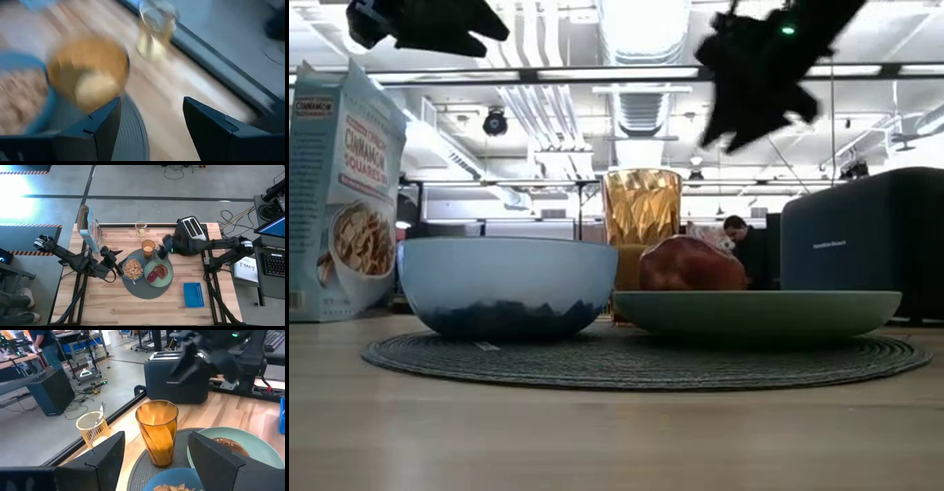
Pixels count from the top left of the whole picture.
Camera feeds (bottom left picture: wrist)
- Nearer to the end effector: the tumbler at (156, 430) or the yellow utensil holder at (91, 426)?
A. the tumbler B. the yellow utensil holder
- A. the tumbler
